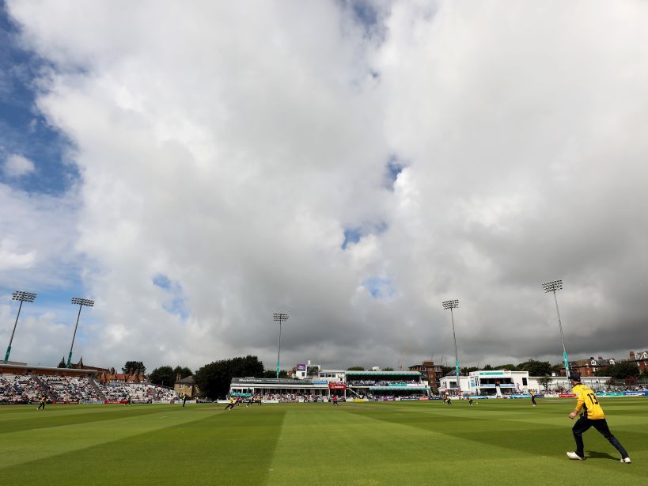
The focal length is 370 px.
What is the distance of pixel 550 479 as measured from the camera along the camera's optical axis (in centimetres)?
801

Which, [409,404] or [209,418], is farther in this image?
[409,404]

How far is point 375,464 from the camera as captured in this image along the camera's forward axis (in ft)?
32.5

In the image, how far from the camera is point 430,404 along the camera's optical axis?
184 ft

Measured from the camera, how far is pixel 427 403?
63901 mm

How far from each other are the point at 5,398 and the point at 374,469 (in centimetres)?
8328

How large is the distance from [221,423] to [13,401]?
64.9m

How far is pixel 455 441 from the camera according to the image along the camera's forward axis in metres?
14.4

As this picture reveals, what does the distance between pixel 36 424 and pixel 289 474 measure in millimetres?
23612

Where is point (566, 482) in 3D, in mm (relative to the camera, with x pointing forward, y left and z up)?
(7739, -4866, -4856)

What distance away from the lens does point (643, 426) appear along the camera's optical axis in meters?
18.4

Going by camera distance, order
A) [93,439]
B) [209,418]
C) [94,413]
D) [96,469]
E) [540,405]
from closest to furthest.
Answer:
[96,469] < [93,439] < [209,418] < [94,413] < [540,405]

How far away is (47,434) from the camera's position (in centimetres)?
1754

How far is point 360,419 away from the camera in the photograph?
1057 inches

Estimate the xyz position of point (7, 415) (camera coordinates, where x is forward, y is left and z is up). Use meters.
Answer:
(31.79, 27.82, -15.29)

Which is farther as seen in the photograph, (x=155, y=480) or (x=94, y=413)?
(x=94, y=413)

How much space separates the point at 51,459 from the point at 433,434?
14.3 m

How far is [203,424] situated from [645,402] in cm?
5117

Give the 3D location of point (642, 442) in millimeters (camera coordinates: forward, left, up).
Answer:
(12911, -10586, -6716)

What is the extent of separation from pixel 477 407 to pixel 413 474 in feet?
138

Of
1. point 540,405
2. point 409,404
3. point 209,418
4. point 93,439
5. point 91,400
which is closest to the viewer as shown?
point 93,439

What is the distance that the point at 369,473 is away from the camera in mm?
8769
